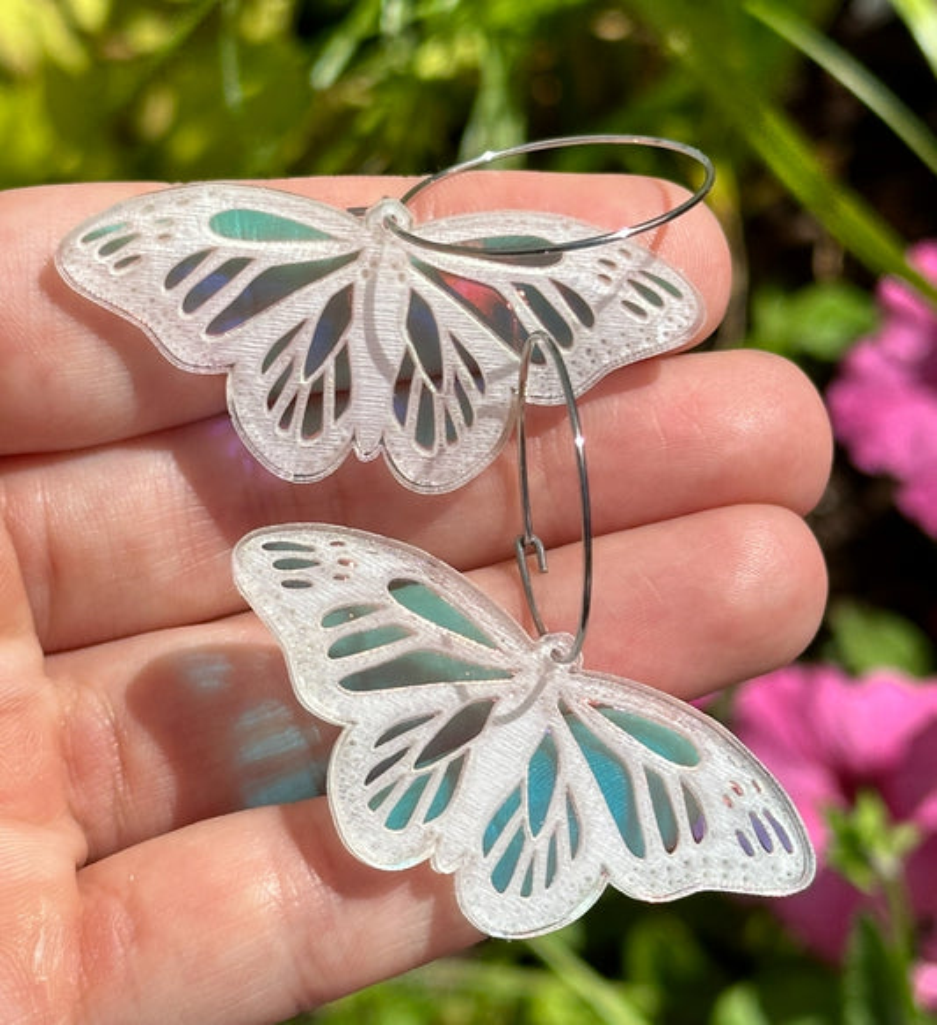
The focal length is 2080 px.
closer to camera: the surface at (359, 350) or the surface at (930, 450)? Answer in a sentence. Of the surface at (359, 350) and the surface at (930, 450), the lower depth value goes to the surface at (359, 350).
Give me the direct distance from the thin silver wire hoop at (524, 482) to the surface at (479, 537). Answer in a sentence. The thin silver wire hoop at (524, 482) and the surface at (479, 537) sit about 0.9 cm from each other.
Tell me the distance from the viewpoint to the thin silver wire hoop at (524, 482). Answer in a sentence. Looking through the camera, the thin silver wire hoop at (524, 482) is about 18.2 cm away.
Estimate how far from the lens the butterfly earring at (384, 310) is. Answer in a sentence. In camera coordinates, the butterfly earring at (384, 310) has a depth of 18.3 cm.
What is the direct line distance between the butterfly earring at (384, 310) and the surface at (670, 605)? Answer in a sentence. The butterfly earring at (384, 310) and the surface at (670, 605) sit about 3.6 cm from each other.
